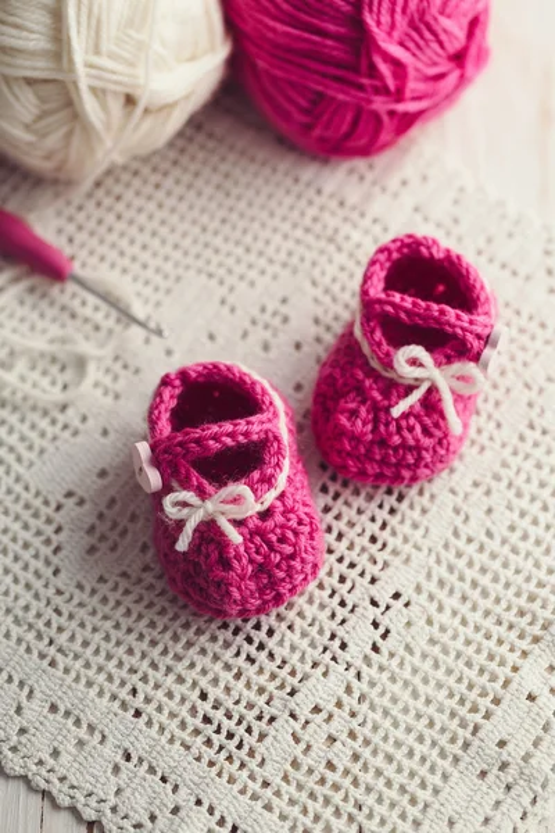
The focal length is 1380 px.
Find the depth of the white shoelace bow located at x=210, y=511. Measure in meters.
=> Estimated at 0.467 m.
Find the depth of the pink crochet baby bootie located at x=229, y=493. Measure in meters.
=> Estimated at 0.466 m.
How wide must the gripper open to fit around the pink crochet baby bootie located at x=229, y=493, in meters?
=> Around 0.053 m across.
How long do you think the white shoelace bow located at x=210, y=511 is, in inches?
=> I'd say 1.2 in.
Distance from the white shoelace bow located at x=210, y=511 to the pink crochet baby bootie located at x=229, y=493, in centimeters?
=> I'd say 0.9 cm.
